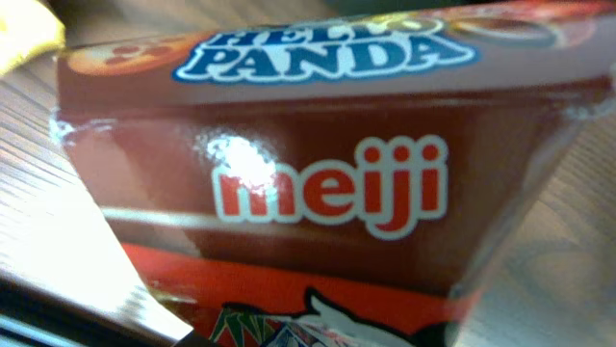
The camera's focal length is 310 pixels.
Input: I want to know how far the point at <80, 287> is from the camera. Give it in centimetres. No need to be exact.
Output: 21 cm.
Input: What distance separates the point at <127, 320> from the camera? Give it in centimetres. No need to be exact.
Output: 21 cm.
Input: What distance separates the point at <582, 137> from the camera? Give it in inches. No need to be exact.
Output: 9 in.
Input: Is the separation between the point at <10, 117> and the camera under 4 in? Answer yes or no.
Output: No.
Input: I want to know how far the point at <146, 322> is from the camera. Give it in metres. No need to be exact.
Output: 0.21 m.
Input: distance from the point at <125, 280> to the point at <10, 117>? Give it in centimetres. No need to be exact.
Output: 12 cm.
